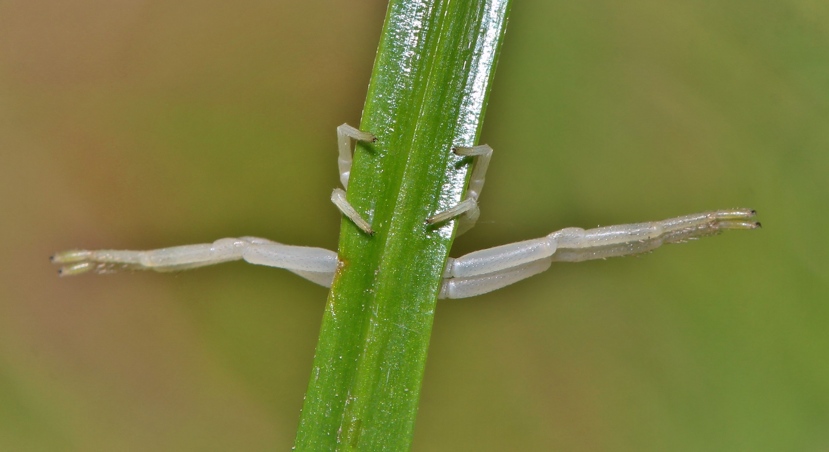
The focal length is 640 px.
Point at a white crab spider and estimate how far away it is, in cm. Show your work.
Pixel: (454, 273)
Edge pixels: (51, 258), (757, 224)
Apparent span = √((757 − 51)² + (258 − 224)²) = 707 px
Real span ≈ 1.8 cm
Depth = focal length × real span ÷ apparent span = 640 × 1.8 ÷ 707 = 1.6 cm
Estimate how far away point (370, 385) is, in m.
0.01
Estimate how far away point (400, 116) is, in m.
0.01
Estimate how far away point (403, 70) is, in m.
0.01
